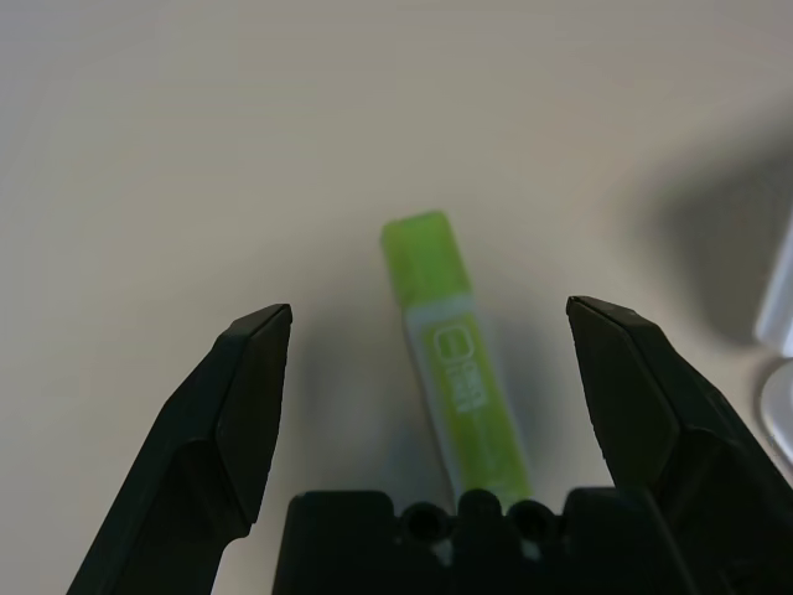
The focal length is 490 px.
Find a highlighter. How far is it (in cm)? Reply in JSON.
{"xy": [455, 371], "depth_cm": 15.5}
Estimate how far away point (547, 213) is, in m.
0.183
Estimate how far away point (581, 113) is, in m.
0.198
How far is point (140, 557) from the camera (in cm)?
6.2
